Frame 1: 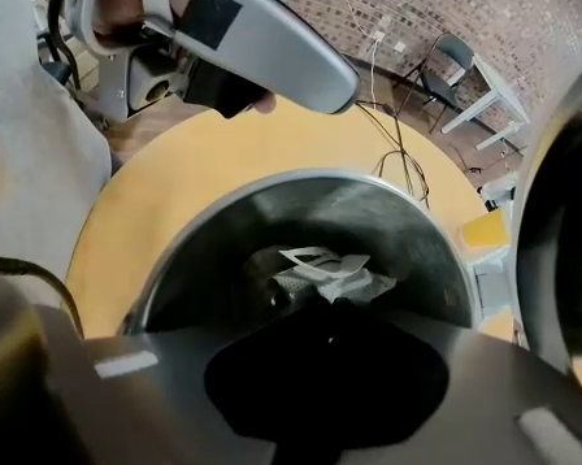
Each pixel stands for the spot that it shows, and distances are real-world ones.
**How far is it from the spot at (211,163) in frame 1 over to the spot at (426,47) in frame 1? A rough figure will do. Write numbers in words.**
two hundred twenty-two centimetres

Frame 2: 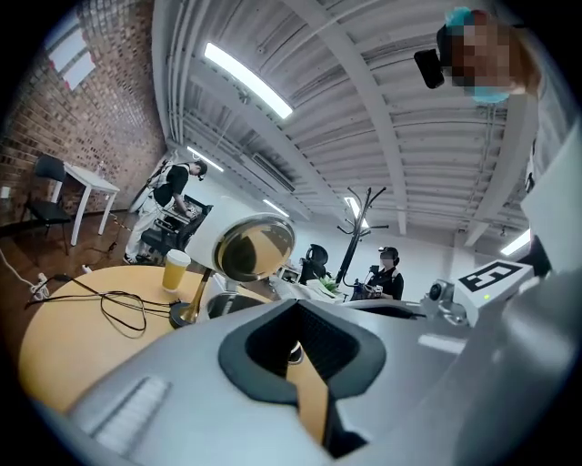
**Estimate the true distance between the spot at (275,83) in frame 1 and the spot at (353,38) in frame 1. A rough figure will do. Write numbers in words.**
two hundred five centimetres

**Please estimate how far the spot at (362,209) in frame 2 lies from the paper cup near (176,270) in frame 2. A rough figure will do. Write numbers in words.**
one hundred ten centimetres

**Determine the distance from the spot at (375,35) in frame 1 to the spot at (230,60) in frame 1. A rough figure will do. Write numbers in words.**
two hundred eight centimetres

